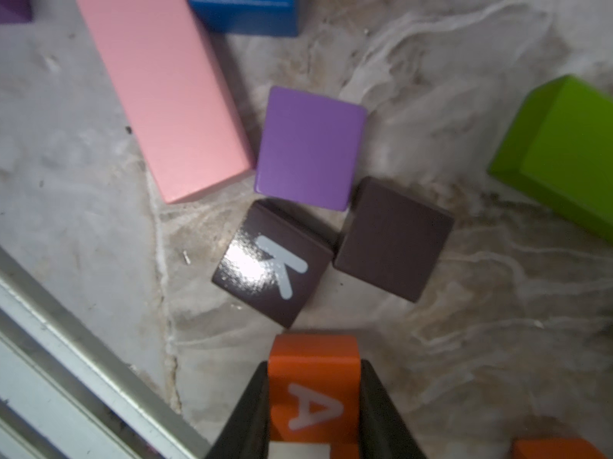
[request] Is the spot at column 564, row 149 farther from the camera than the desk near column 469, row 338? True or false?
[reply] False.
